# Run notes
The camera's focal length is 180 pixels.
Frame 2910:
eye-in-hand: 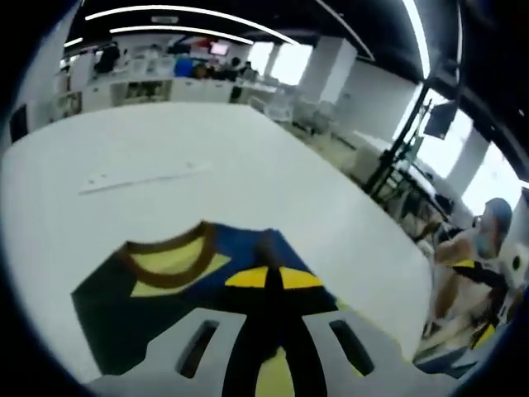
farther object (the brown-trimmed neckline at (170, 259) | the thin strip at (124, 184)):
the thin strip
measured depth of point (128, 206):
21.6cm
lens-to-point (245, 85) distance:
213.5cm
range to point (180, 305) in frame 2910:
14.7cm
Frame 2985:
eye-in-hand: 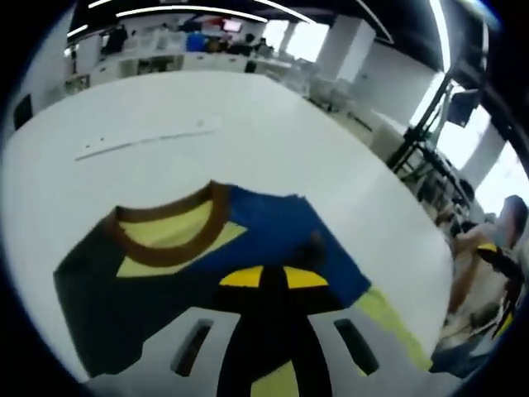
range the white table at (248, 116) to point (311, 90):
340.9cm
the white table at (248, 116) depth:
37.4cm
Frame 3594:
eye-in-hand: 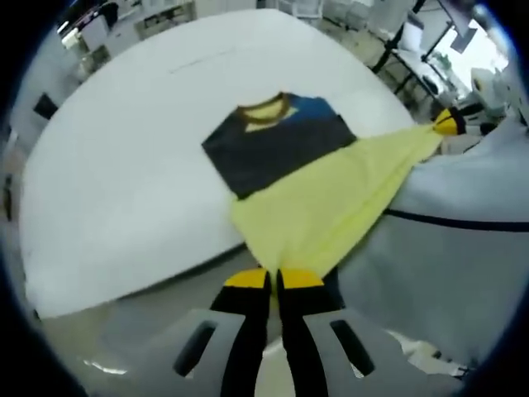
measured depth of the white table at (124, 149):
32.1cm
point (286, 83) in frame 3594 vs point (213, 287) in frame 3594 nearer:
point (213, 287) in frame 3594
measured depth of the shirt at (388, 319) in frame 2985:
14.1cm
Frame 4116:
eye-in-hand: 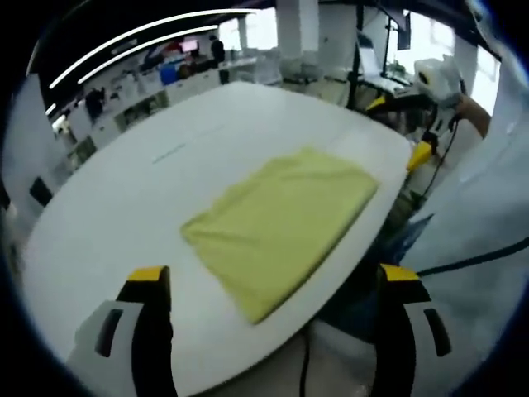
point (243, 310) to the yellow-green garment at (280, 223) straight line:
15.8cm
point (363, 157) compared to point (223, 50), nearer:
point (363, 157)
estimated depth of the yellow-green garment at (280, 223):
30.4cm
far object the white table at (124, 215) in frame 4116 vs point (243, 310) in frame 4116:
the white table at (124, 215) in frame 4116
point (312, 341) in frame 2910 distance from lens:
4.2cm
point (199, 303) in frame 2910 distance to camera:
15.9cm
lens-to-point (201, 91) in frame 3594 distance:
38.8cm
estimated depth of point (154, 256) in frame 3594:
27.0cm
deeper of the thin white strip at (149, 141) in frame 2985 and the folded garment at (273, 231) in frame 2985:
the thin white strip
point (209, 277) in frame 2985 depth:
13.4cm
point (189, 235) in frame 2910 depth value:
22.2cm
